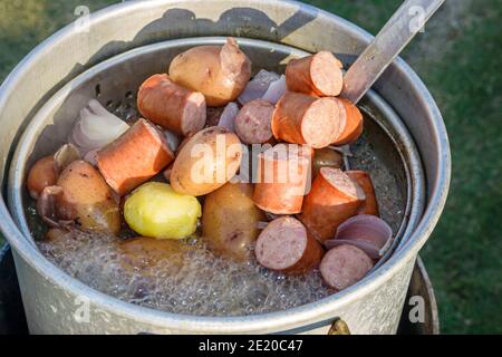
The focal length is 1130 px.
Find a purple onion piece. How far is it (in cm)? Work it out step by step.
Location: (365, 230)
Edge pixels: (338, 228), (392, 233)
Span in pixels = √((392 − 338)² + (233 − 228)²) = 54 px
Physical span ≈ 3.9 cm
Distance from the camera = focal length × physical span / span in pixels = 1130 × 3.9 / 54 = 81.6 cm
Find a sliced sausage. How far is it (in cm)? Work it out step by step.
Location: (134, 157)
Edge pixels: (106, 180), (163, 134)
Span in pixels = √((163 − 106)² + (180 − 134)²) = 73 px
Physical span ≈ 5.3 cm
Distance from the camera = focal length × physical span / span in pixels = 1130 × 5.3 / 73 = 82.0 cm
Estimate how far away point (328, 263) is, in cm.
79.6
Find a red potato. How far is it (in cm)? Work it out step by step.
Location: (213, 71)
Edge pixels: (170, 68), (250, 74)
Span in pixels = √((250 − 170)² + (74 − 68)²) = 80 px
Physical span ≈ 6.1 cm
Distance from the camera = focal length × physical span / span in pixels = 1130 × 6.1 / 80 = 86.2 cm
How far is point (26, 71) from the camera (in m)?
0.826
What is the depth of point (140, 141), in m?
0.812
